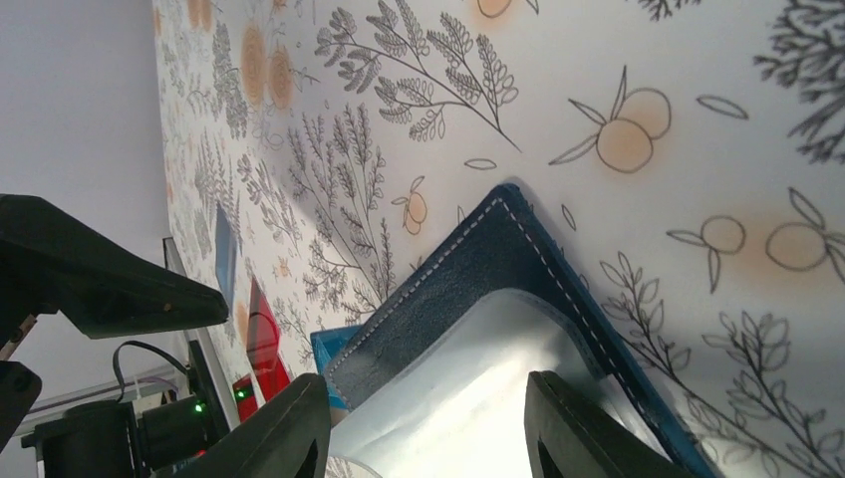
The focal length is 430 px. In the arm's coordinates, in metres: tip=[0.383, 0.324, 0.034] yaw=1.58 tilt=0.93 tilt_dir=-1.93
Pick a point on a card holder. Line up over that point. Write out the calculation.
Card holder: at (497, 254)
Going straight down, the gripper lands at: (493, 370)
Offset right in the picture ~ 0.000 m
Offset up in the picture ~ 0.029 m
Picture right, in the arm's axes = (cos(yaw), sin(yaw)) = (cos(1.58), sin(1.58)) = (-0.009, 1.000)
Picture up, in the arm's axes = (-sin(yaw), cos(yaw)) = (-1.000, -0.009)
Move = offset right * picture right + offset up * picture up = 0.000 * (-0.009, 1.000) + 0.029 * (-1.000, -0.009) = (-0.029, 0.000) m
New position = tip + move = (0.383, 0.324) + (-0.029, 0.000) = (0.354, 0.324) m
Distance to move = sqrt((-0.029)**2 + 0.000**2) = 0.029 m
Lined up before moving (within 0.02 m)? 0.029 >= 0.02, so no
